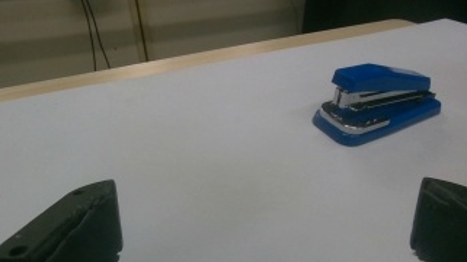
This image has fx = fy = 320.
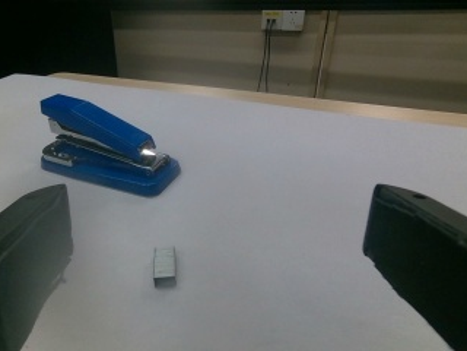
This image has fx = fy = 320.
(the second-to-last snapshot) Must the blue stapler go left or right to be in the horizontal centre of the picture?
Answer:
left
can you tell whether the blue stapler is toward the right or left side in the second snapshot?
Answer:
left
